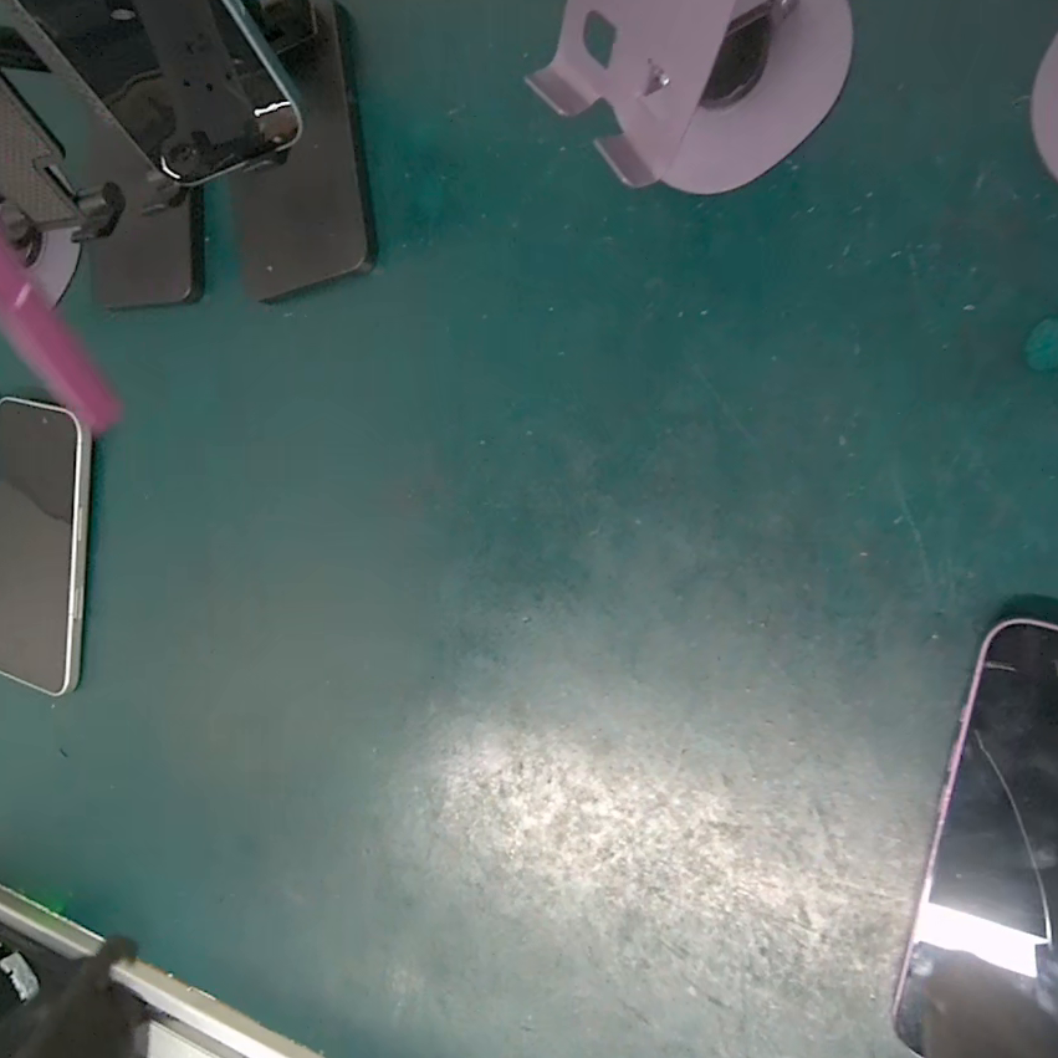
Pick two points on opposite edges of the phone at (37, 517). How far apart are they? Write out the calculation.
True size: about 14.9 cm
Edges: (30, 685), (43, 404)
Apparent size = sqrt((43 - 30)^2 + (685 - 404)^2) = 281 px
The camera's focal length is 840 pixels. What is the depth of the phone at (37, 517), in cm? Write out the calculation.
Depth = focal length * true size / apparent size = 840 * 14.9 / 281 = 44.5 cm
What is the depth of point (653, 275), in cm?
31.6
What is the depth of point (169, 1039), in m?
0.443
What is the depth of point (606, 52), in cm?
27.5
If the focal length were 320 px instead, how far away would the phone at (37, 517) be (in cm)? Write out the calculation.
Depth = focal length * true size / apparent size = 320 * 14.9 / 281 = 17.0 cm
